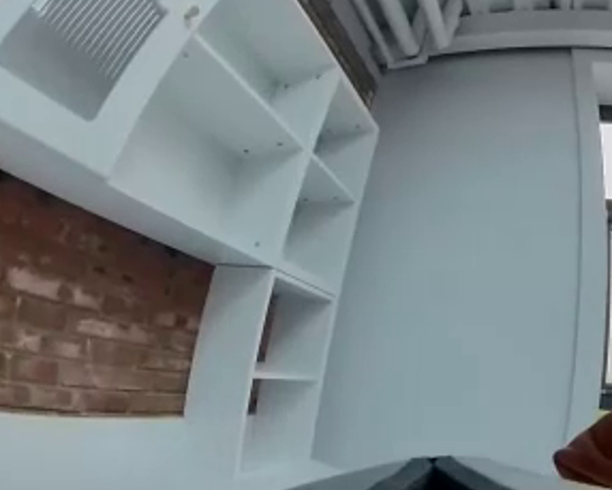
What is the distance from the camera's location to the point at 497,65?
141.7 cm

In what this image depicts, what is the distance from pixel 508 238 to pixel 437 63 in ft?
3.83

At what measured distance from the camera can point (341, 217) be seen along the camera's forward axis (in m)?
1.12

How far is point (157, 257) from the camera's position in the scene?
91.9cm

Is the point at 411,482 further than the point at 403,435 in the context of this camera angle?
No

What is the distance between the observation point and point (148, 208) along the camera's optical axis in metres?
0.61

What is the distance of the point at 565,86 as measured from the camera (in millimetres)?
1152

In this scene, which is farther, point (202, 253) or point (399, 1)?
point (399, 1)

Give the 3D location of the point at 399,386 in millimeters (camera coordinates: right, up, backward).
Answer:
(322, -523, -1088)

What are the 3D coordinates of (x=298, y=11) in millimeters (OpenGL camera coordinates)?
(-59, 629, -836)

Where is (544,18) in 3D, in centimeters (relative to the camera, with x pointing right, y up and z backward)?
(108.1, 124.8, -122.0)

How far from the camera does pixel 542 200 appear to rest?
103.1cm

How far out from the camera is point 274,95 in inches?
43.03

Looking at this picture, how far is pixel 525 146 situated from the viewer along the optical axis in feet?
3.80

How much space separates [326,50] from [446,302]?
938 mm

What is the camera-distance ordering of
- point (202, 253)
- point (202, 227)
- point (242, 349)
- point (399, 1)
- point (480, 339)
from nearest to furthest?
point (202, 227) → point (242, 349) → point (202, 253) → point (480, 339) → point (399, 1)

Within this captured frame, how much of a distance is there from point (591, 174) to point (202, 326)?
147.6 cm

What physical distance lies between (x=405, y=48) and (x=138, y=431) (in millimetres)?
1831

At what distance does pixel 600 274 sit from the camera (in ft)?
2.63

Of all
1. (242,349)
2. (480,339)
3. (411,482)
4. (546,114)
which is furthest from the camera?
(546,114)

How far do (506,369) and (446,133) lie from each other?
43.15 inches

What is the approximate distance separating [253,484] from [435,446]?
25.89 inches

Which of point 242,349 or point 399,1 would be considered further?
point 399,1
